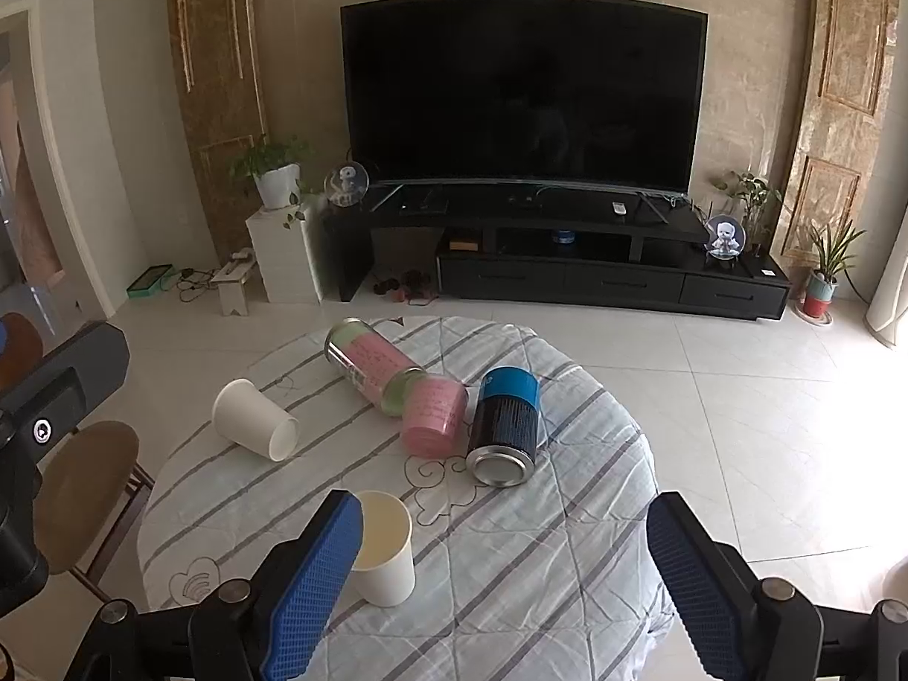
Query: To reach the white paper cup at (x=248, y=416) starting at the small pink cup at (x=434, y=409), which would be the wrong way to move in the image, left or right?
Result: right
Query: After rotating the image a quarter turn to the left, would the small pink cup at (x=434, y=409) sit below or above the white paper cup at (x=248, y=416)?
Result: above
